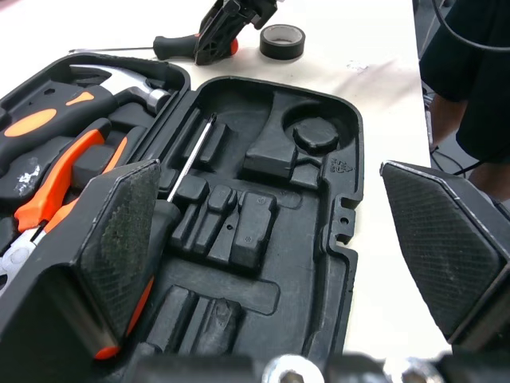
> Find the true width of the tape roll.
5.2cm
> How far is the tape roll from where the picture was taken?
36.9cm
